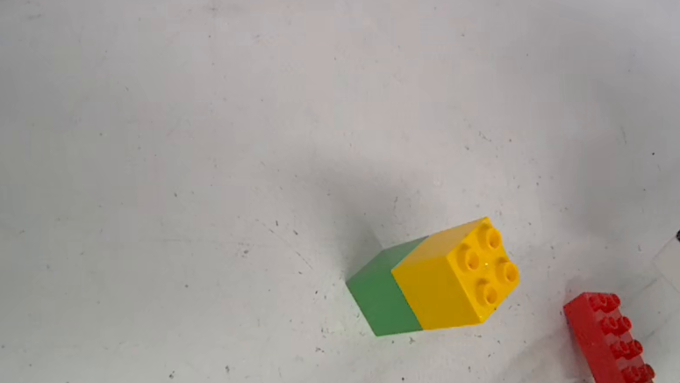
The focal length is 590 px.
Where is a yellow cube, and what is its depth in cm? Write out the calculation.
Position in the image: (454, 276)
Edge pixels: (408, 302), (505, 254)
Span in pixels = √((505 - 408)² + (302 - 254)²) = 108 px
Real span ≈ 4.7 cm
Depth = focal length × real span / span in pixels = 590 × 4.7 / 108 = 25.7 cm
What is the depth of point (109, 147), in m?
0.241
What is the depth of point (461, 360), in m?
0.339
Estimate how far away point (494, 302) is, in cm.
24.9
